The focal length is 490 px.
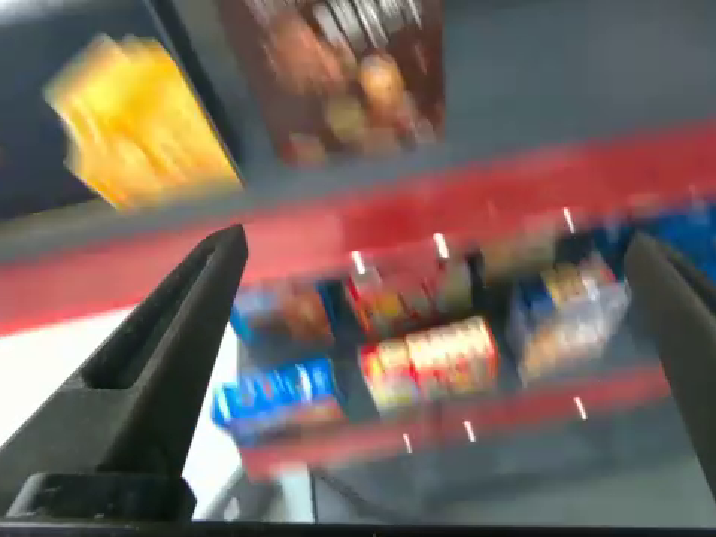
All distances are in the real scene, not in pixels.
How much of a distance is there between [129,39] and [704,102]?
0.28 m

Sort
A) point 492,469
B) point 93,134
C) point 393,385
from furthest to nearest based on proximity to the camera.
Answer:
1. point 492,469
2. point 393,385
3. point 93,134

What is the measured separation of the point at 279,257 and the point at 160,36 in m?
0.12

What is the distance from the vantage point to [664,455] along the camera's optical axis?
0.85m

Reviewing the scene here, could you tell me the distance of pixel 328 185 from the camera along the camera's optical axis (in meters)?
0.26

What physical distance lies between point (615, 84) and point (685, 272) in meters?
0.20

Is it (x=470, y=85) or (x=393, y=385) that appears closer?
(x=470, y=85)

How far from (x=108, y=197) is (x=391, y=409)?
1.232 feet

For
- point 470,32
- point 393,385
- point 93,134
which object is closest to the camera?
point 93,134

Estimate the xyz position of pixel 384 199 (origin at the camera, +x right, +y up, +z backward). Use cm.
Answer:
(1.4, 3.6, -25.3)

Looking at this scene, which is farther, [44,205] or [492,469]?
[492,469]

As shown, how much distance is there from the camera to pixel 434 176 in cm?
24.8

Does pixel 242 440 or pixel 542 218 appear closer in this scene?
pixel 542 218

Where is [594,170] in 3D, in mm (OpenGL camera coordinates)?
(124, 51, -247)

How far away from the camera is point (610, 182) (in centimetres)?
25.1

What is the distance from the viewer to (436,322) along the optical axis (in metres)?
0.60

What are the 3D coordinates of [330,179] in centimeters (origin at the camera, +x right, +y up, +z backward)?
(-1.4, 4.6, -25.7)

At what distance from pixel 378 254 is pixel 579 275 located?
276mm

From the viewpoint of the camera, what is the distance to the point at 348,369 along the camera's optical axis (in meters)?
0.58

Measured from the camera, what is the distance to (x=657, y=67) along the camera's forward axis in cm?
26.3

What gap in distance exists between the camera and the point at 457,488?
0.88m

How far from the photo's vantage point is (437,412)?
1.778 feet

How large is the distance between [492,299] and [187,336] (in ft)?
1.76
